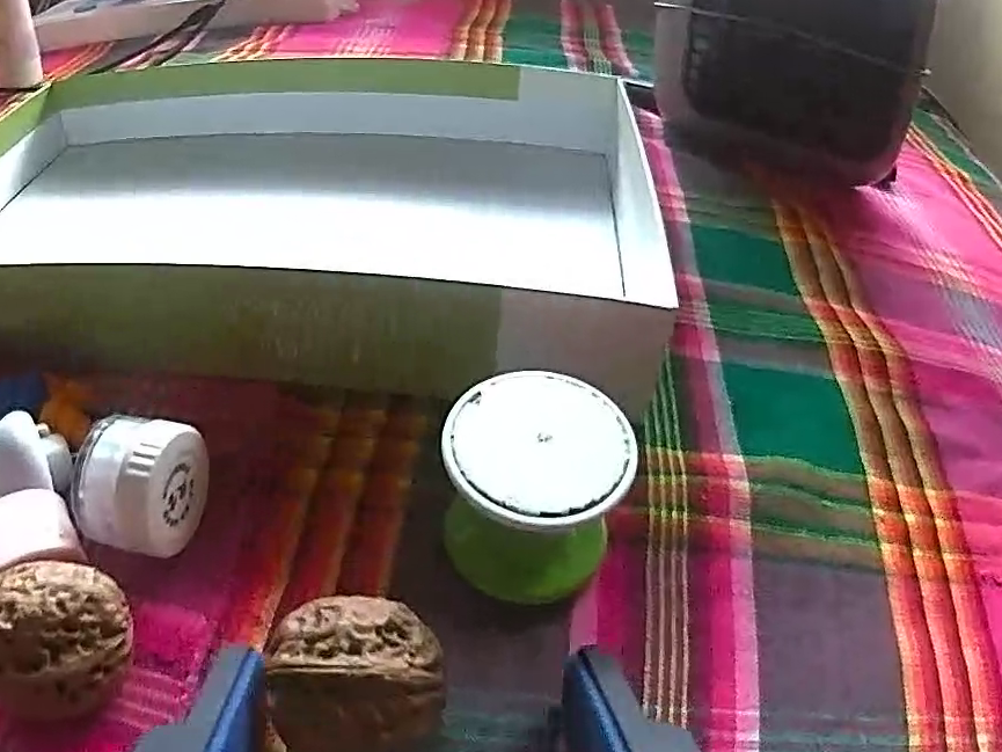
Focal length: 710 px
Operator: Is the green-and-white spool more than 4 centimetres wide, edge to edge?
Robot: no
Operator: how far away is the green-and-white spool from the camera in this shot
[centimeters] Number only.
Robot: 11.9
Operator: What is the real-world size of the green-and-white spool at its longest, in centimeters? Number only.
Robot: 4.4
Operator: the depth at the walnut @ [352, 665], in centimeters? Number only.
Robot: 10.4
